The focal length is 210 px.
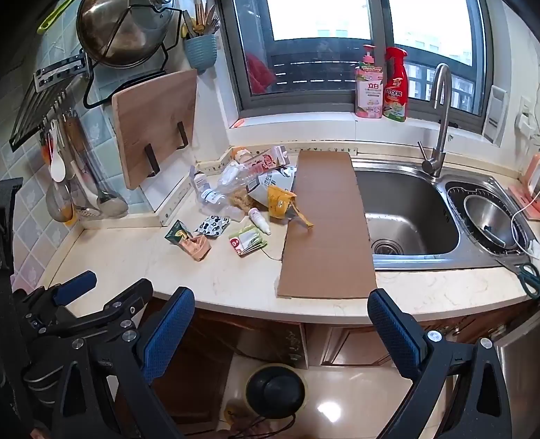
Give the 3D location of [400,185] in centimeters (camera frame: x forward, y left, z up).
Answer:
(73.7, -51.7, 14.2)

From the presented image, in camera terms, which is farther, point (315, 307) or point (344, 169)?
point (344, 169)

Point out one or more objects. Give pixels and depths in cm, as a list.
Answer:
- steel sink [407,216]: 79.7 cm
- tall tap [444,120]: 53.5 cm

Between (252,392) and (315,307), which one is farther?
(252,392)

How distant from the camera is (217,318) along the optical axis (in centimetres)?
55.7

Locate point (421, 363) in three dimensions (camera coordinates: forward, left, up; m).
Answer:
(0.062, -0.069, -0.065)

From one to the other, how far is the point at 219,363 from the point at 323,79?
1.46 meters

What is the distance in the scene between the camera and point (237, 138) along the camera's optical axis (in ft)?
2.95

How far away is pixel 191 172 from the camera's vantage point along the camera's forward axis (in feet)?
2.36

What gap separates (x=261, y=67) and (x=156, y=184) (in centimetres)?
70.4

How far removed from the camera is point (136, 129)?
1.435 feet

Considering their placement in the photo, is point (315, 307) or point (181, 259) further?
point (181, 259)

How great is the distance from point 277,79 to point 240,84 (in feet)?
0.57

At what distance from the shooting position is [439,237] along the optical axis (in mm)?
575

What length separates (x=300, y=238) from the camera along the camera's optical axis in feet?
1.70

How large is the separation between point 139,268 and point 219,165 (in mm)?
511

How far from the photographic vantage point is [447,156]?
677 millimetres

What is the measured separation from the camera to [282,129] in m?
0.85
